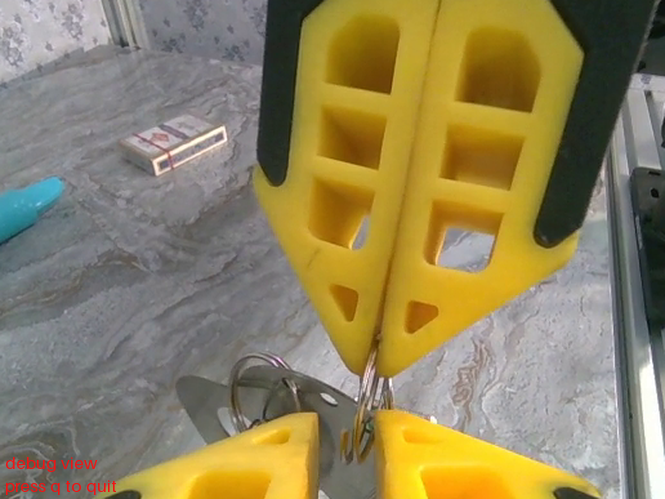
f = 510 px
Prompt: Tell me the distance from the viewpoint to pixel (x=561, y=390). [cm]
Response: Around 29.4 cm.

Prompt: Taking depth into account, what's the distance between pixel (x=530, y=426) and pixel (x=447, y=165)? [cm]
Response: Around 24.5 cm.

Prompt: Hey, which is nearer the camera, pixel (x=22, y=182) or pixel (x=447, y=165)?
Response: Pixel (x=447, y=165).

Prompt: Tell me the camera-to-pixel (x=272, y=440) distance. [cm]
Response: Around 8.1 cm.

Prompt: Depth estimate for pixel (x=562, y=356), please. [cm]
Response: Around 31.2 cm.

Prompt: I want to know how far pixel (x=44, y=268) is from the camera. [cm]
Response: Around 38.0 cm.

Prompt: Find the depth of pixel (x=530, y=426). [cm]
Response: Around 27.7 cm.

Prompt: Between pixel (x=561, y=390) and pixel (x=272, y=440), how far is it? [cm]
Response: Around 26.2 cm.

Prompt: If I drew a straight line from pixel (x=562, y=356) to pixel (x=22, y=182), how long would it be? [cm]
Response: Around 47.7 cm.

